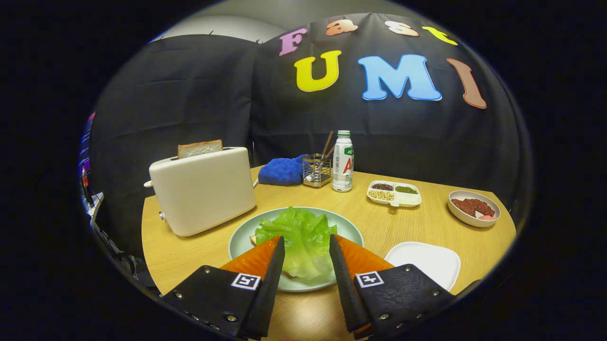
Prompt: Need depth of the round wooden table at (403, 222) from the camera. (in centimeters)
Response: about 27.8 cm

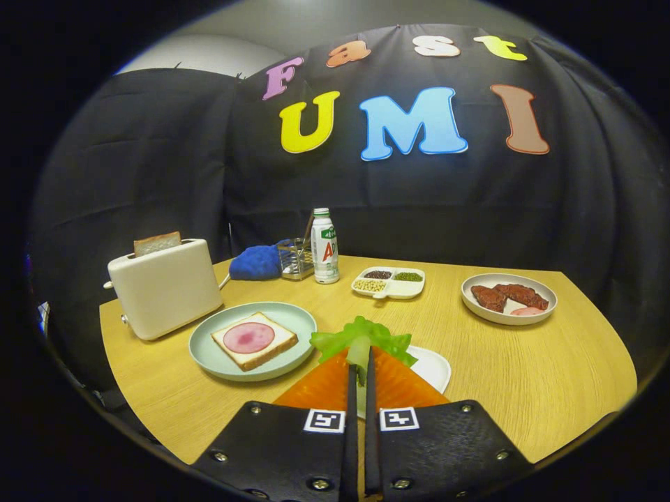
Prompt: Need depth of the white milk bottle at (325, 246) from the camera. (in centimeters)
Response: about 54.8 cm

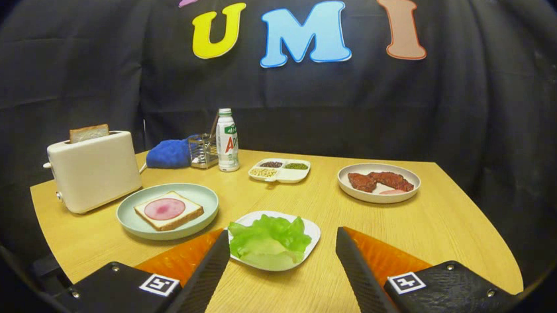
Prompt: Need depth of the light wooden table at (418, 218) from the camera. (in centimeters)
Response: about 32.2 cm

